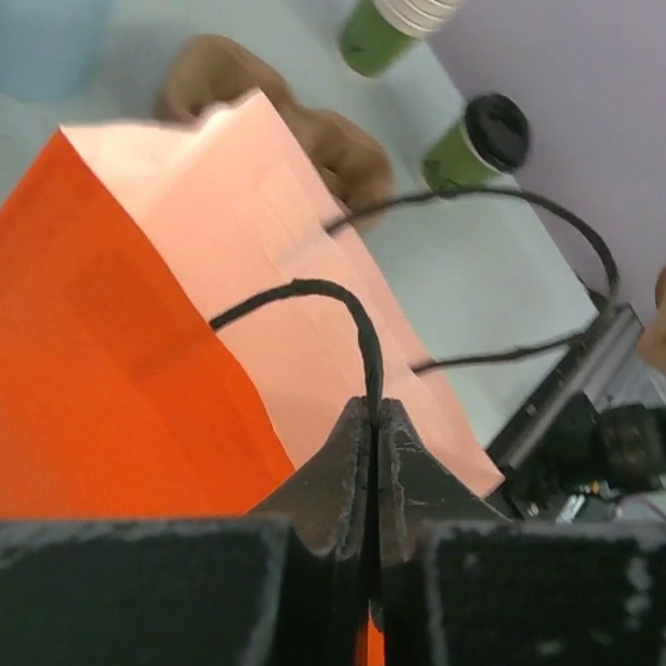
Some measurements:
> Estimate the real-world distance between the black lid located at 494,118 and the brown pulp cup carrier located at 217,72. Measure in inches. Round it.
Around 11 inches, point to point.
> Let's figure out how wide the black lid located at 494,118 is. Measure in inches. Round it.
I'd estimate 3 inches.
> When you look at this picture and think about how far things are from the camera, which would you say is nearer, the black lid located at 494,118 or the brown pulp cup carrier located at 217,72?
The brown pulp cup carrier is closer to the camera.
